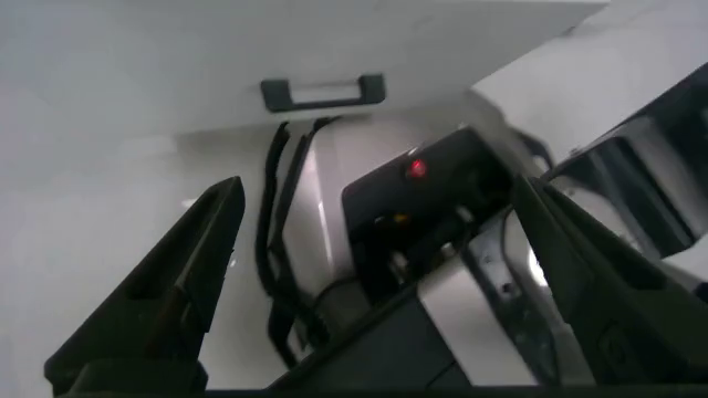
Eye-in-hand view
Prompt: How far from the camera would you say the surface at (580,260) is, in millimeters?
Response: 84 millimeters

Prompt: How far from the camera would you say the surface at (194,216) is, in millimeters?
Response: 104 millimeters

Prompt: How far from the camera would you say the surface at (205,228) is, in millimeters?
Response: 98 millimeters

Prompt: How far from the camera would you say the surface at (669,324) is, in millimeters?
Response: 67 millimeters

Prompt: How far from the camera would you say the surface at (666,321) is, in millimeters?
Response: 68 millimeters

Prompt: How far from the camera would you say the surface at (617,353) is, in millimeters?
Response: 76 millimeters

